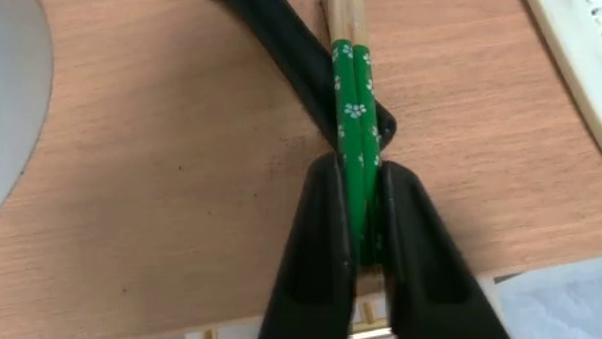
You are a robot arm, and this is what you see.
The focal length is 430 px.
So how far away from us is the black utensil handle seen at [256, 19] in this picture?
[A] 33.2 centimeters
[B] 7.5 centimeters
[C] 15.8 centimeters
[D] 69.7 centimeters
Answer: C
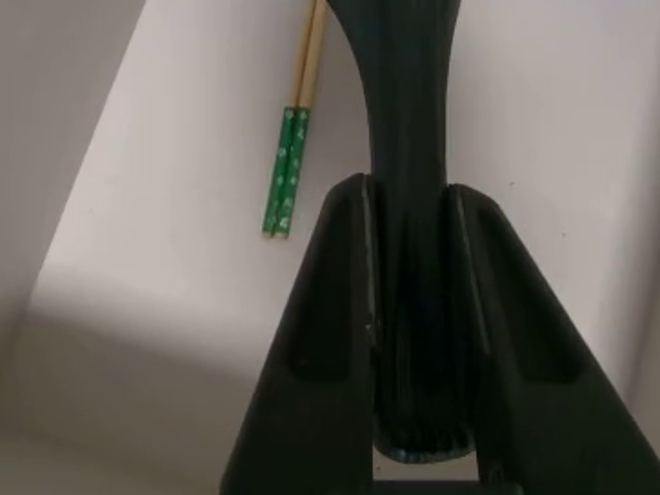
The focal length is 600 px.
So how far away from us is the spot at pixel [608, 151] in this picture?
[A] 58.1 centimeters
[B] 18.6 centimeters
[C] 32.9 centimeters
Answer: C
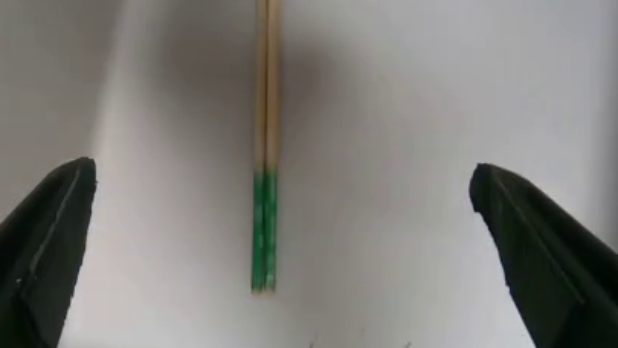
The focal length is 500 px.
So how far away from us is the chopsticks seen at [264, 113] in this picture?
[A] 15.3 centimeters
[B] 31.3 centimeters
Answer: B
